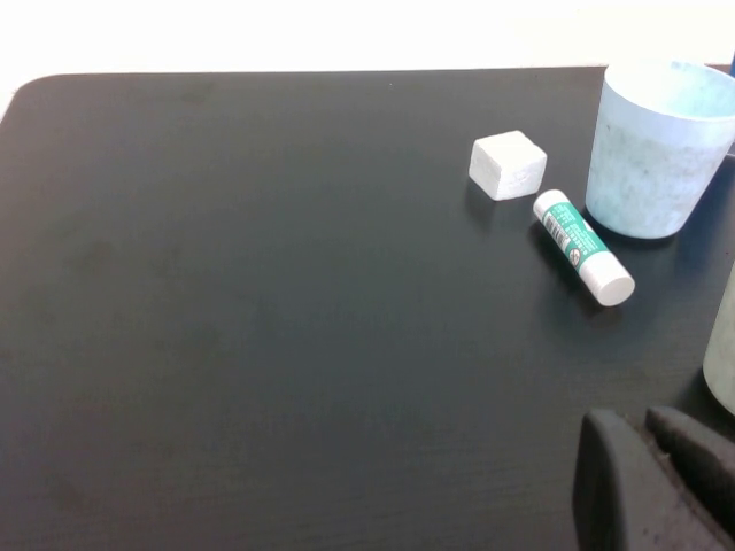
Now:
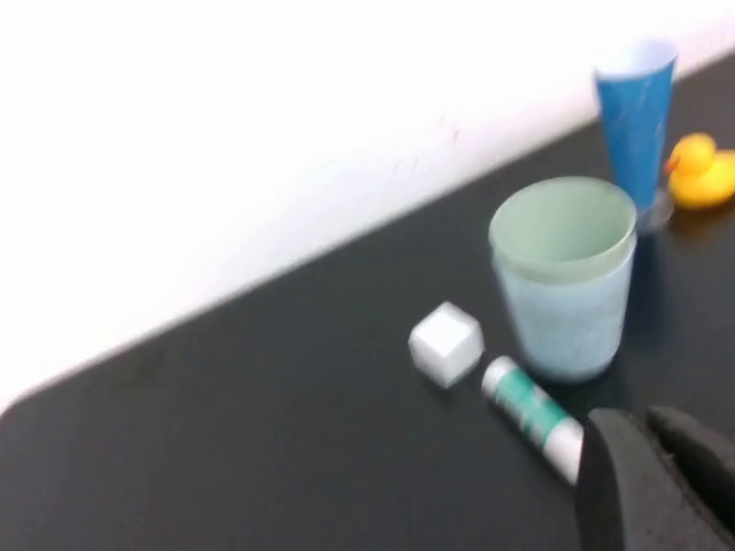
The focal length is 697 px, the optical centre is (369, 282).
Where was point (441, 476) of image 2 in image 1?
[460, 264]
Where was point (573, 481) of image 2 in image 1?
[596, 306]
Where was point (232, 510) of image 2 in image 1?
[239, 221]
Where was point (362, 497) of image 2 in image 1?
[374, 254]
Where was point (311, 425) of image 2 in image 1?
[343, 187]
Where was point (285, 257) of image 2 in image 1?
[365, 58]
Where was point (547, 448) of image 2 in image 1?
[583, 268]
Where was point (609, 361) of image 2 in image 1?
[668, 231]
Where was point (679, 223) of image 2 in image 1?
out of view
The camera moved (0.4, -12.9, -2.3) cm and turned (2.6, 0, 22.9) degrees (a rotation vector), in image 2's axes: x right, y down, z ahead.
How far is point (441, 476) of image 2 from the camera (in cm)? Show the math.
Same point in image 1: (460, 264)
Lens distortion: small
Without the rotation = (460, 264) rotated by (-2.6, 0, -22.9) degrees = (452, 261)
Disparity in y = 261 - 476 = -215 px
Pixels from centre = 261 - 282 = -21 px
Depth = (focal length · move down - pixels from centre · move ahead) / disparity = (697 · (-12.9) - (-21) · (-2.3)) / (-215) = (-8991.3 - 48.3) / (-215) = -9039.6 / (-215) = 42.0 cm
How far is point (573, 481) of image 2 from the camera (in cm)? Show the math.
Same point in image 1: (596, 306)
Lens distortion: small
Without the rotation = (596, 306) rotated by (-2.6, 0, -22.9) degrees = (594, 247)
Disparity in y = 247 - 481 = -234 px
Pixels from centre = 247 - 282 = -35 px
Depth = (focal length · move down - pixels from centre · move ahead) / disparity = (697 · (-12.9) - (-35) · (-2.3)) / (-234) = (-8991.3 - 80.5) / (-234) = -9071.8 / (-234) = 38.8 cm
